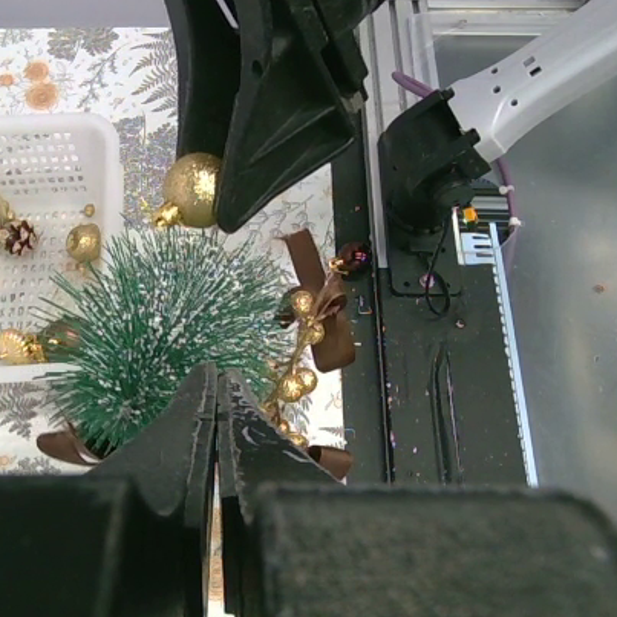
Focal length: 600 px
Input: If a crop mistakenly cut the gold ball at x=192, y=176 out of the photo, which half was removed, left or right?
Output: left
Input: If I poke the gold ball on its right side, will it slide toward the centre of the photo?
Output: no
